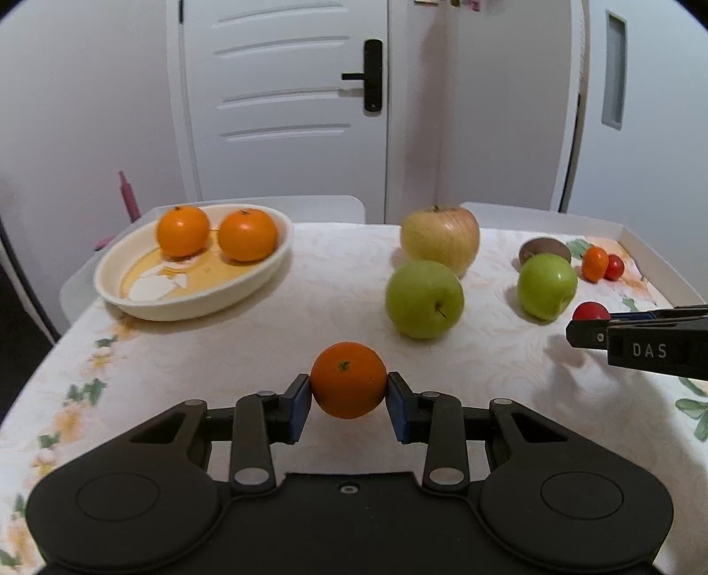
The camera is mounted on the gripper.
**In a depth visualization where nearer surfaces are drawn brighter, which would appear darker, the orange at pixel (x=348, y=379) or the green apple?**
the green apple

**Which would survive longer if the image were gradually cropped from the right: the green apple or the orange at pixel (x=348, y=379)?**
the orange

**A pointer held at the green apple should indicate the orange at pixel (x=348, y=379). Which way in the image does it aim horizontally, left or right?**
left

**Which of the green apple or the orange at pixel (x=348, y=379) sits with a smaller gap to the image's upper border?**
the green apple

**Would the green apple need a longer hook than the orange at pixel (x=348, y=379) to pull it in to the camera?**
yes

